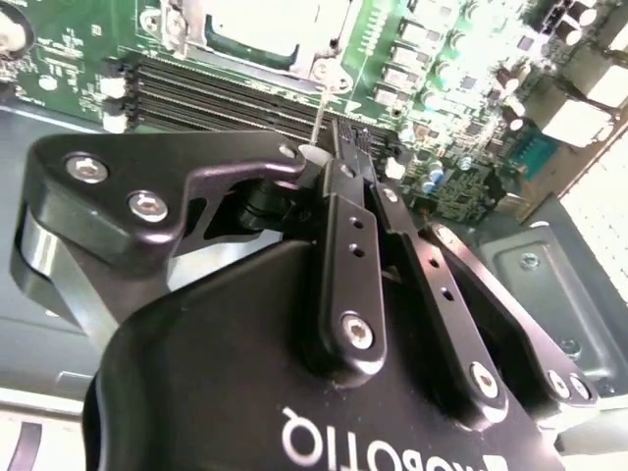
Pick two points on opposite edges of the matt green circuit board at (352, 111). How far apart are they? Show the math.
Physical size ≈ 27.4 cm
Edge pixels: (60, 111), (611, 111)
Size in the image = 611 - 60 = 551 px
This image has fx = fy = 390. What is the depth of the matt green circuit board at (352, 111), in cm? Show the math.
Distance from the camera = focal length × physical size / size in the image = 390 × 27.4 / 551 = 19.4 cm
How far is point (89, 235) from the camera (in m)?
0.07
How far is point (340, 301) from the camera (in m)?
0.07
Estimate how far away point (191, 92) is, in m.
0.20
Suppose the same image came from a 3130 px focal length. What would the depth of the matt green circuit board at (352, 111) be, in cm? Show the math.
Distance from the camera = focal length × physical size / size in the image = 3130 × 27.4 / 551 = 155.6 cm
